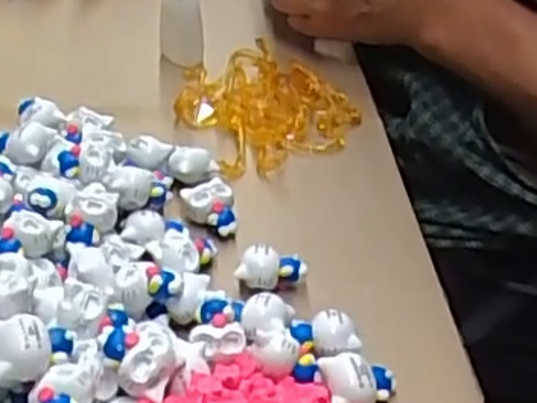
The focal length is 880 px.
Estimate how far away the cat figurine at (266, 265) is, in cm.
43.2
